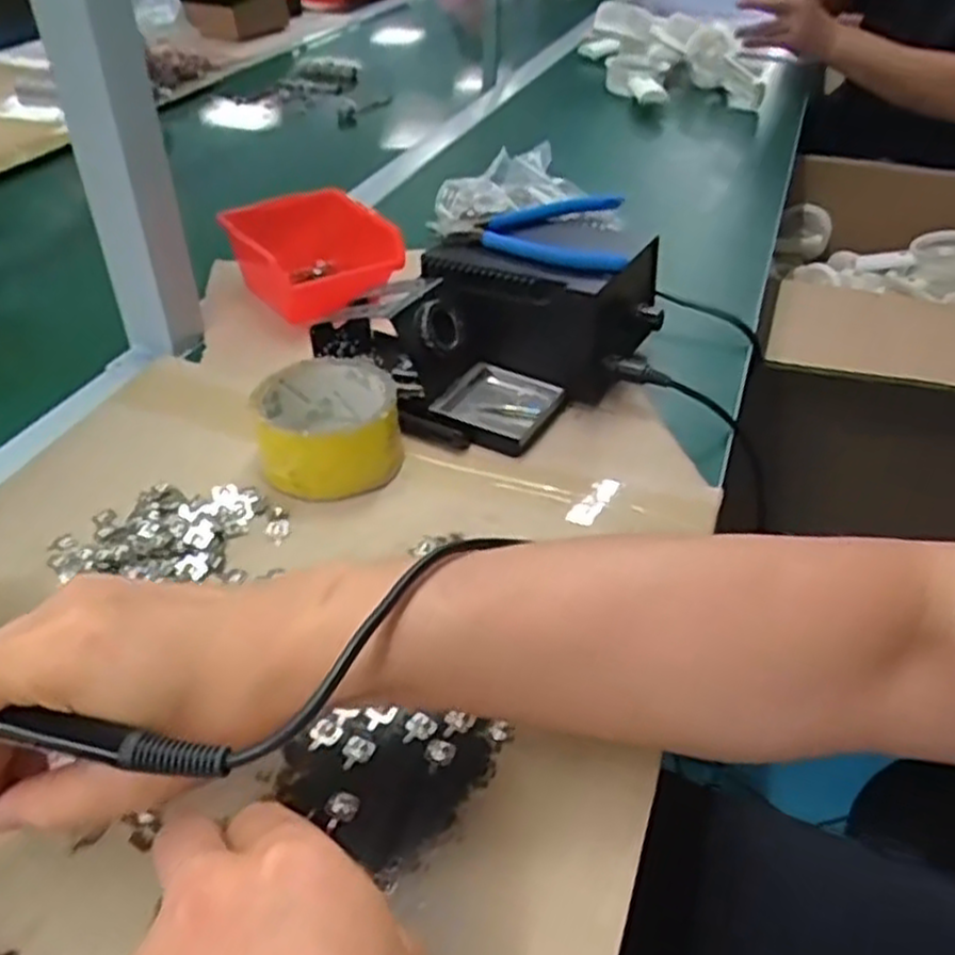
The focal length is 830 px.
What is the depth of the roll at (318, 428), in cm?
50.8
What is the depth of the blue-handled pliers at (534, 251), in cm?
59.3
